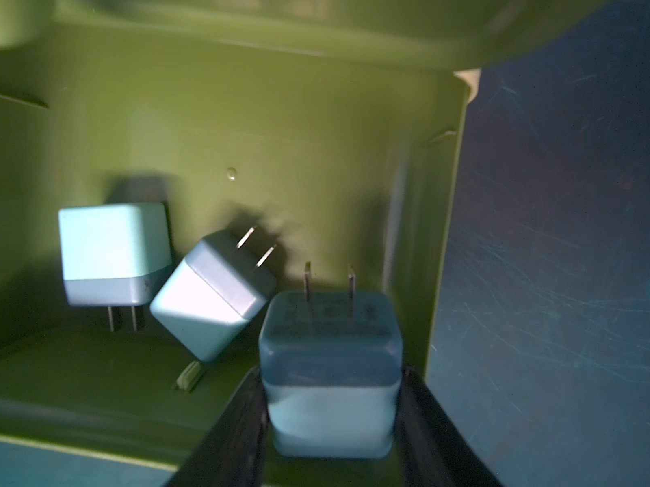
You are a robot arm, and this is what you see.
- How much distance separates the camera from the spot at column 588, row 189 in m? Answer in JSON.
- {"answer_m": 0.144}
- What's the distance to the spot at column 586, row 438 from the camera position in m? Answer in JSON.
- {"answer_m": 0.156}
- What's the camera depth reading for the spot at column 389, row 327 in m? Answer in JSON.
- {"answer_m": 0.082}
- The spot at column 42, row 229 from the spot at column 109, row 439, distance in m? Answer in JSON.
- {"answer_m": 0.113}
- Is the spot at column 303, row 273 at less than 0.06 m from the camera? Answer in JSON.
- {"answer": false}
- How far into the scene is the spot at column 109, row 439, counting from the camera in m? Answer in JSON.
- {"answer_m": 0.093}
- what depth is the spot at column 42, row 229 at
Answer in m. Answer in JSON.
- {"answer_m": 0.141}
